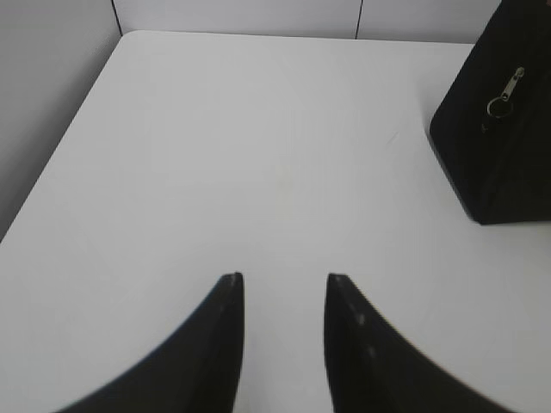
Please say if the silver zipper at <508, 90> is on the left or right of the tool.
From the hand's current position, the silver zipper at <508, 90> is to the right.
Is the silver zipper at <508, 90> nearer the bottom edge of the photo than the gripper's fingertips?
No.
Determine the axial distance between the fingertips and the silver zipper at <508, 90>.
Depth-wise, along the approach, the silver zipper at <508, 90> lies in front of the fingers by 0.291m.
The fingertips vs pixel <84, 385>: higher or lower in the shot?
In the shot, the fingertips appear higher than pixel <84, 385>.
